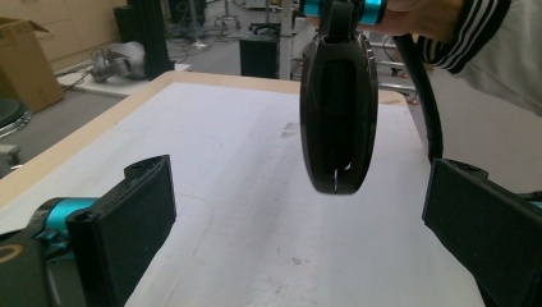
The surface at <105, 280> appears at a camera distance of 5.6 centimetres.
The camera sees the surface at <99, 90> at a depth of 200.1 centimetres.
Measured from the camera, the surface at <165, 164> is 8.6 centimetres away.
